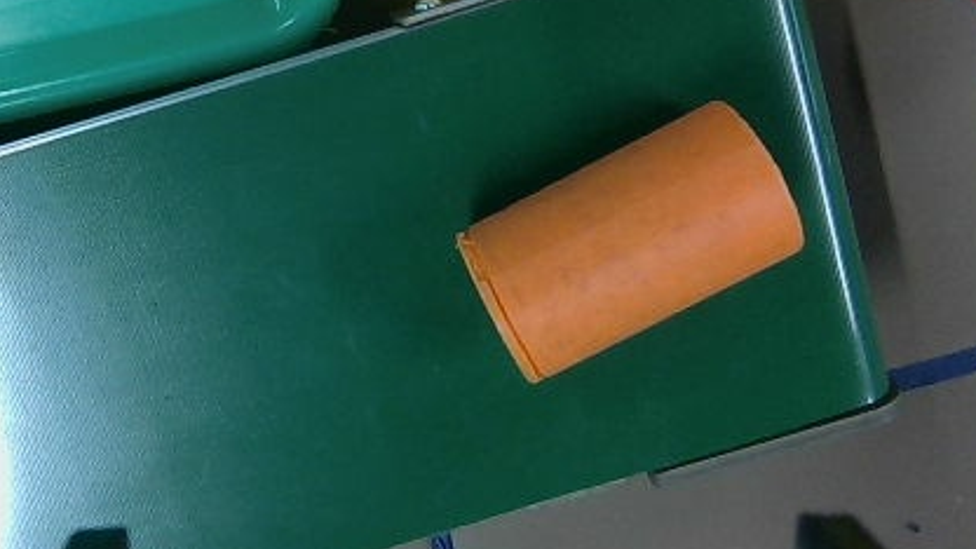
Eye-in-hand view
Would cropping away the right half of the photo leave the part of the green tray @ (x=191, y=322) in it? yes
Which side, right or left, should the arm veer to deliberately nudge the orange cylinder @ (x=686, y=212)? right
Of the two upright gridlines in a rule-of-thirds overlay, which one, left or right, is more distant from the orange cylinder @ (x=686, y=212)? left
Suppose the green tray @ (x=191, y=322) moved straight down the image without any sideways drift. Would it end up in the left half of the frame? yes
